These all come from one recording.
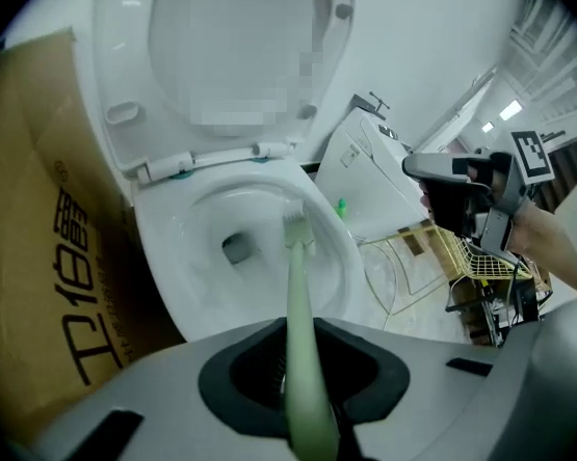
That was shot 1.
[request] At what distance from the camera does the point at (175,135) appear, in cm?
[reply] 18.1 cm
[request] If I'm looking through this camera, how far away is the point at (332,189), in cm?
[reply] 83.1 cm
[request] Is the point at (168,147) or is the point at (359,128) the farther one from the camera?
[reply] the point at (359,128)
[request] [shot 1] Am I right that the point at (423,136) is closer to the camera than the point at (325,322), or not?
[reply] no
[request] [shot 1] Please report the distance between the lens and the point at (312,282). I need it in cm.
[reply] 33.4 cm
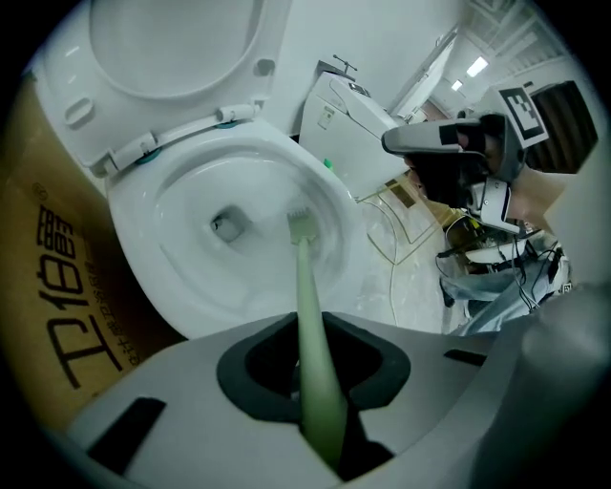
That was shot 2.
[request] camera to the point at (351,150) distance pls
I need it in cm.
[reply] 58.1 cm
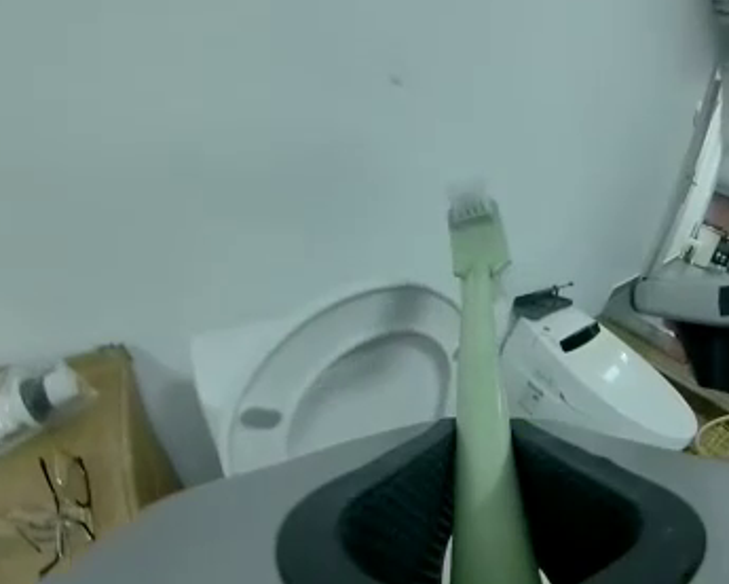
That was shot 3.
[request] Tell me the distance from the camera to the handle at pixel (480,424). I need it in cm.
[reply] 9.9 cm
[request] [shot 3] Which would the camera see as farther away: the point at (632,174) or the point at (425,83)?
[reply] the point at (632,174)
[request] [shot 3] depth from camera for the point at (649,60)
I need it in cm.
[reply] 71.5 cm
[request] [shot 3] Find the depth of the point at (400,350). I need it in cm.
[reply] 38.8 cm
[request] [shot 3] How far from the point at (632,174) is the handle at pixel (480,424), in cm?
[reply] 161.9 cm
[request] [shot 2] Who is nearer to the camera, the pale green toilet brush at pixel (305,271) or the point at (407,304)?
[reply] the pale green toilet brush at pixel (305,271)
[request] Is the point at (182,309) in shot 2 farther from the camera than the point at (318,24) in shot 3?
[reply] no
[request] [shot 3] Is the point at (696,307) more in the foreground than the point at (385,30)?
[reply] yes
